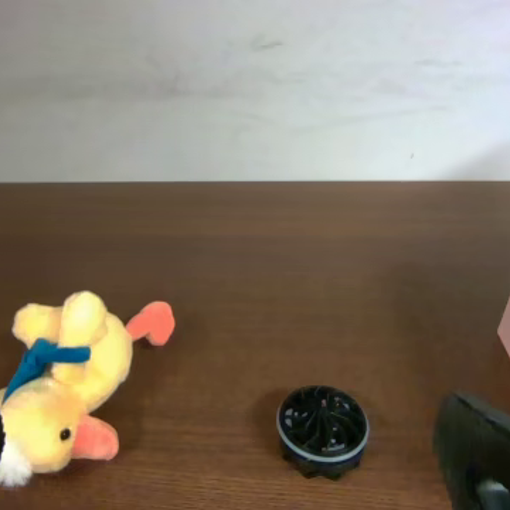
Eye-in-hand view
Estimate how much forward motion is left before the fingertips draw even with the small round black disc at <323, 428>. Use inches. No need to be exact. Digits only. 5
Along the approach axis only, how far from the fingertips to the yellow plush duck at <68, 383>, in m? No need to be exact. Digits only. 0.14
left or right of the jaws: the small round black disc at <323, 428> right
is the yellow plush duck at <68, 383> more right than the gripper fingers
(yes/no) no
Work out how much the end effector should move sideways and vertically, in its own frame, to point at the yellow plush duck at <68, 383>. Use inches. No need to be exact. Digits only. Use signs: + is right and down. -4, 4
